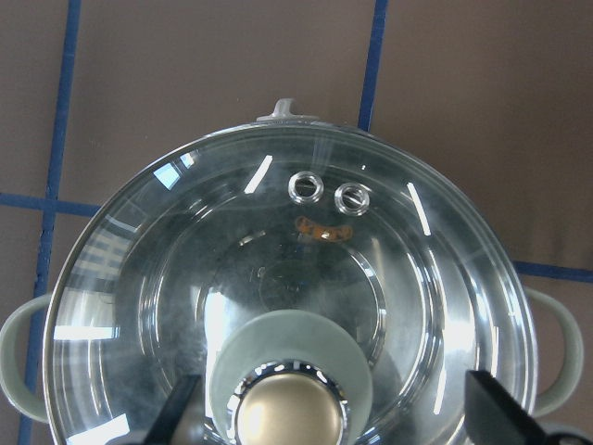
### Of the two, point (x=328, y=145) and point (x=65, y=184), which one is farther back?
point (x=65, y=184)

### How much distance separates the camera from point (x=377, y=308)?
0.256 metres

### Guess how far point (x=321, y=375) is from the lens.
0.154 metres

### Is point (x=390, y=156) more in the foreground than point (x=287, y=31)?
yes

